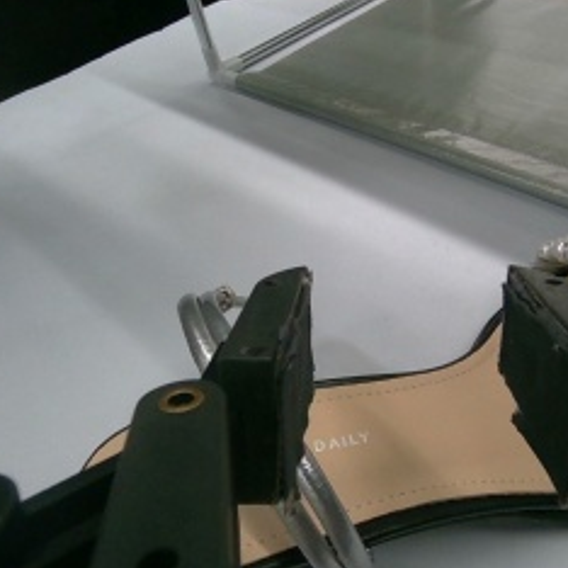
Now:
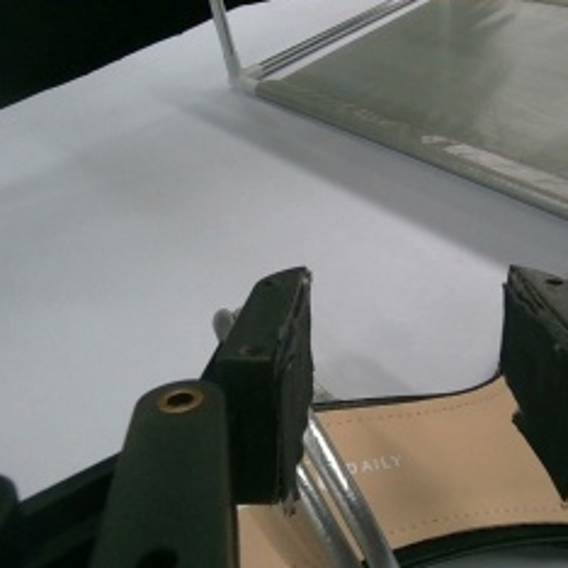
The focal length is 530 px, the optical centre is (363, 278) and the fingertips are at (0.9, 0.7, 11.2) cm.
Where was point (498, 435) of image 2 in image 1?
[468, 410]
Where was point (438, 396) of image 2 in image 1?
[411, 374]
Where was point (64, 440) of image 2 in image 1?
[48, 435]
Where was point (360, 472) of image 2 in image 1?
[327, 449]
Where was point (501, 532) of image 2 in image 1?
[468, 503]
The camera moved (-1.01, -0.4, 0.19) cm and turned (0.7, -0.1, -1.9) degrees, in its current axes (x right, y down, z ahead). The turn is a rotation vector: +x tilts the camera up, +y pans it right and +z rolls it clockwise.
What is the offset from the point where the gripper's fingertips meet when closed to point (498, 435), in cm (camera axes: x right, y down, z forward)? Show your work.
Same point in image 1: (468, 410)
Lens distortion: small
Without the rotation = (468, 410) rotated by (-0.7, 0.1, 1.9) degrees = (465, 420)
Shift in x = 465 - 498 = -33 px
Pixels from centre = 465 - 363 = 102 px
Depth = (focal length · move right - pixels from centre · move ahead) / shift = (530 · (-1.01) - 102 · 0.19) / (-33) = (-535.3 - 19.38) / (-33) = -554.68 / (-33) = 16.8 cm
Right of the camera = (x - centre x) · depth / focal length = (498 - 363) · 16.8 / 530 = 4.3 cm
Down from the camera = (y - centre y) · depth / focal length = (435 - 278) · 16.8 / 530 = 5.0 cm
From the fingertips = (right, down, depth) - fingertips = (4.3, 5.0, 16.8) - (0.9, 0.7, 11.2) = (3.4, 4.3, 5.6) cm
Would the fingertips close on that exact spot? no
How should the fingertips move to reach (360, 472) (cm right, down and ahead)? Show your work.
Same point in image 1: (327, 449)
Lens distortion: small
Without the rotation = (327, 449) rotated by (-0.7, 0.1, 1.9) degrees = (322, 455)
Shift in x = 322 - 360 = -38 px
Pixels from centre = 322 - 363 = -41 px
Depth = (focal length · move right - pixels from centre · move ahead) / shift = (530 · (-1.01) - (-41) · 0.19) / (-38) = (-535.3 - (-7.79)) / (-38) = -527.51 / (-38) = 13.9 cm
Right of the camera = (x - centre x) · depth / focal length = (360 - 363) · 13.9 / 530 = -0.1 cm
Down from the camera = (y - centre y) · depth / focal length = (472 - 278) · 13.9 / 530 = 5.1 cm
From the fingertips = (right, down, depth) - fingertips = (-0.1, 5.1, 13.9) - (0.9, 0.7, 11.2) = (-1.0, 4.4, 2.7) cm
Would the fingertips close on that exact spot? no
